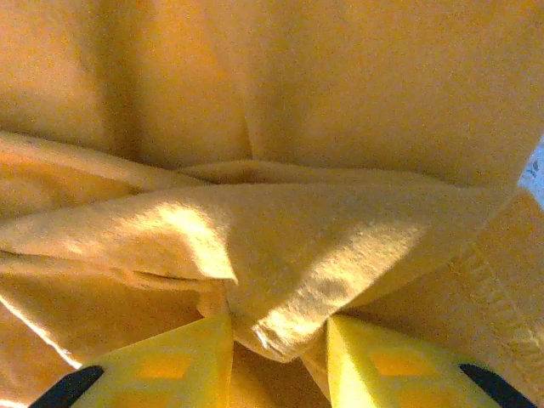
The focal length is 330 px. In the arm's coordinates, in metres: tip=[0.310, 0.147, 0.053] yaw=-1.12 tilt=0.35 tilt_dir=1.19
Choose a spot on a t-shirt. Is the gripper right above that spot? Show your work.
T-shirt: pixel (289, 280)
Going straight down, the gripper lands at: (281, 322)
Gap right in the picture ≈ 0.001 m
Gap up in the picture ≈ 0.012 m
Picture right, in the arm's axes = (cos(yaw), sin(yaw)) = (cos(-1.12), sin(-1.12)) = (0.436, -0.900)
Picture up, in the arm's axes = (-sin(yaw), cos(yaw)) = (0.900, 0.436)
Move = gap right · picture right + gap up · picture up = 0.001 · (0.436, -0.900) + 0.012 · (0.900, 0.436) = (0.011, 0.004) m
New position = tip + move = (0.310, 0.147) + (0.011, 0.004) = (0.321, 0.151) m
Length of the move = √(0.011² + 0.004²) = 0.012 m
Lined up (within 0.02 m)? 0.012 < 0.02, so yes
